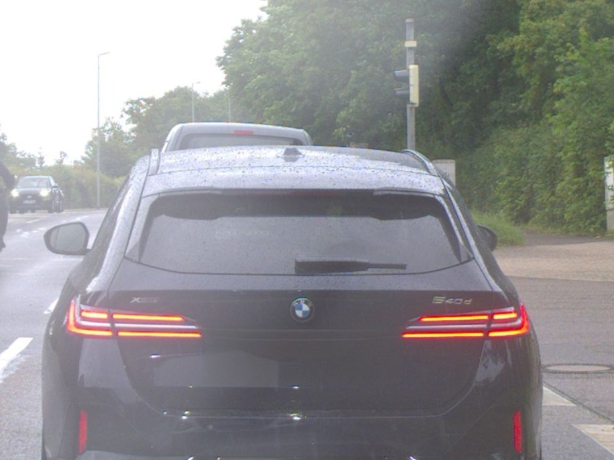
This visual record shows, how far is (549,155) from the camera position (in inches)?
1909

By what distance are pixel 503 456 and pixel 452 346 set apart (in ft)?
1.33

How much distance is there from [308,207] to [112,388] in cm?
90

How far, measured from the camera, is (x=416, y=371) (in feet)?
25.0

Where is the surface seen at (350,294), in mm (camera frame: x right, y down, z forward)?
(143, 215, 7580)

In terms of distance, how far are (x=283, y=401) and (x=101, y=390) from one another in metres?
0.61

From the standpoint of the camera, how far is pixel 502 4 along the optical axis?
56555 millimetres

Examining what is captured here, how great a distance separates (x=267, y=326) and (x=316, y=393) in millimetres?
272

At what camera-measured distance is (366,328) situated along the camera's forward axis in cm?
755

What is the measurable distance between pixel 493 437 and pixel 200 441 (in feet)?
3.18

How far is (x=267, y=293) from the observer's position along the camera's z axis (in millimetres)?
7560

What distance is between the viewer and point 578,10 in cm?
4862

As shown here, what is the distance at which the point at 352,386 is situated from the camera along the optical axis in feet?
24.8

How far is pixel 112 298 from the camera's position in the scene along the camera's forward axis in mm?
7536

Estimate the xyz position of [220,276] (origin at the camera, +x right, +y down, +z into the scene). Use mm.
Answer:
(-288, 157, 7613)

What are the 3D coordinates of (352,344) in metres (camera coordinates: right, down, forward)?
(0.15, 0.38, 7.56)

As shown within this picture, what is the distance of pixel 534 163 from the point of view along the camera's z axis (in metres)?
50.2

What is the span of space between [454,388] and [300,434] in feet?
1.79
